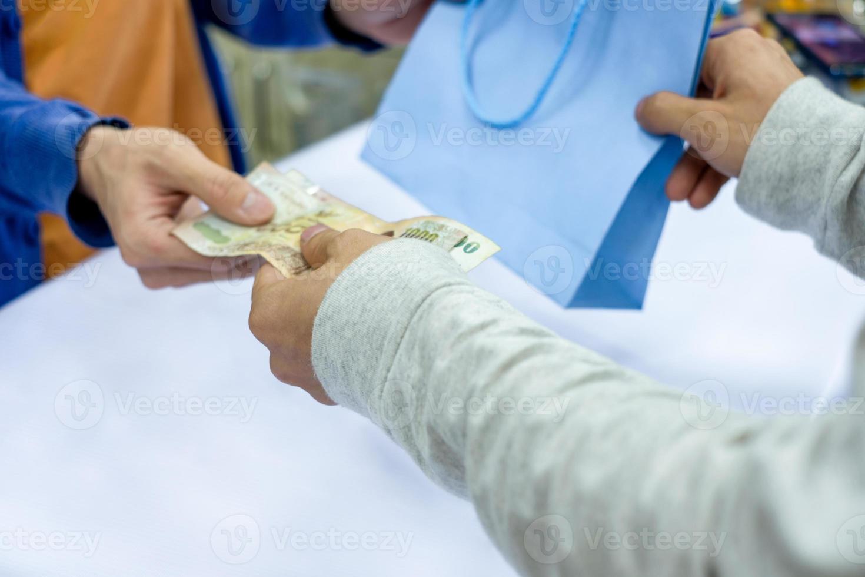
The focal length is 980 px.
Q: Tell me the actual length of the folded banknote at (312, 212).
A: 6.5 inches or so.
